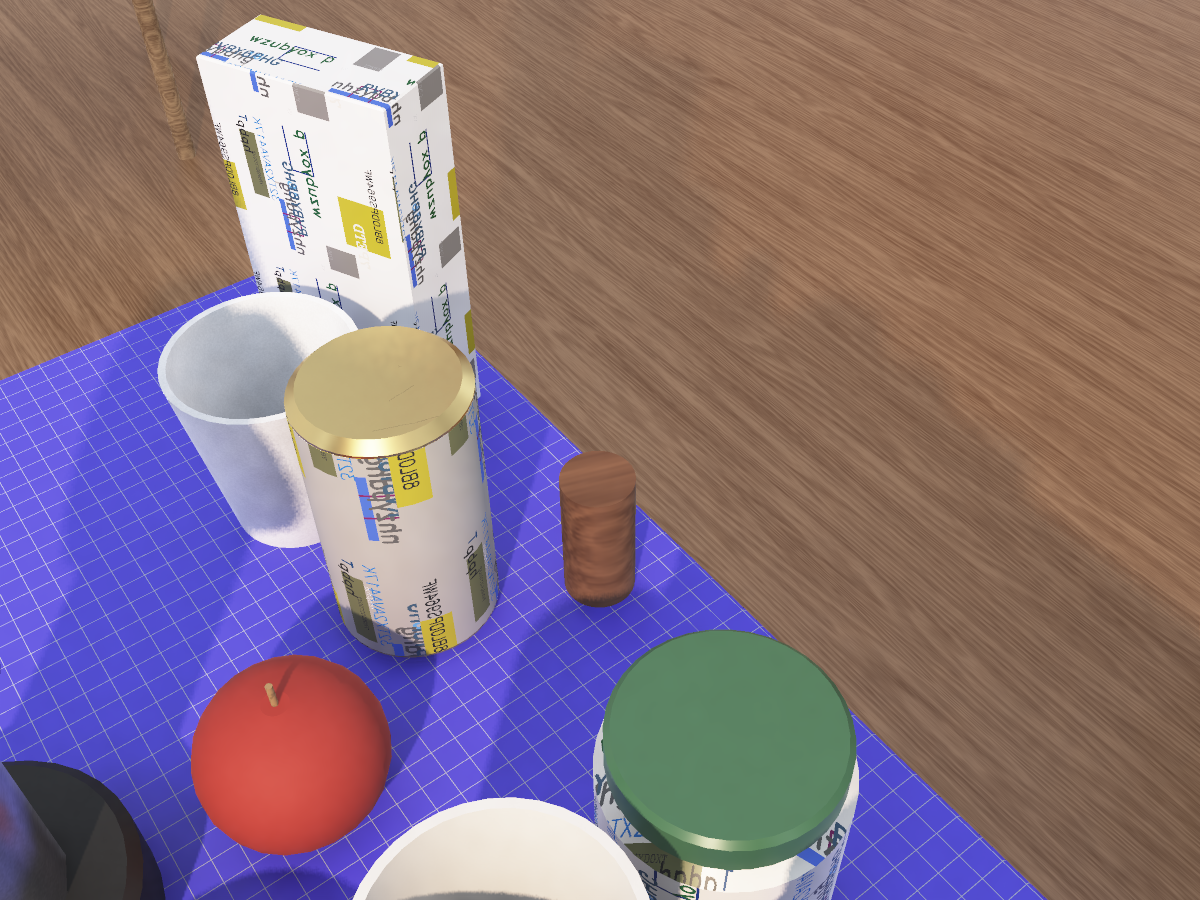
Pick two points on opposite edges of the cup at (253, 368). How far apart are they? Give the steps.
Real span ~ 9.0 cm
Edges: (229, 504), (267, 293)
Apparent span = sqrt((267 - 229)**2 + (504 - 293)**2) = 214 px
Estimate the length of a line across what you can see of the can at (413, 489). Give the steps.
Real span ~ 6.3 cm
Edges: (310, 502), (486, 481)
Apparent span = sqrt((486 - 310)**2 + (502 - 481)**2) = 177 px
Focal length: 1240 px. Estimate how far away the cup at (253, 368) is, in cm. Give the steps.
Depth = focal length * real span / apparent span = 1240 * 9.0 / 214 = 52.1 cm
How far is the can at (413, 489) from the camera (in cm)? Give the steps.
Depth = focal length * real span / apparent span = 1240 * 6.3 / 177 = 44.1 cm
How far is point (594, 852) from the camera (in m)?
0.33
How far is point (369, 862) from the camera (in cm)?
43.4
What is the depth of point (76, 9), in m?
2.31
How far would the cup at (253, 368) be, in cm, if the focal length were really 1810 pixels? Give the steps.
Depth = focal length * real span / apparent span = 1810 * 9.0 / 214 = 76.1 cm
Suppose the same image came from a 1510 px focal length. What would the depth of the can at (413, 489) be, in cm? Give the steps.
Depth = focal length * real span / apparent span = 1510 * 6.3 / 177 = 53.7 cm
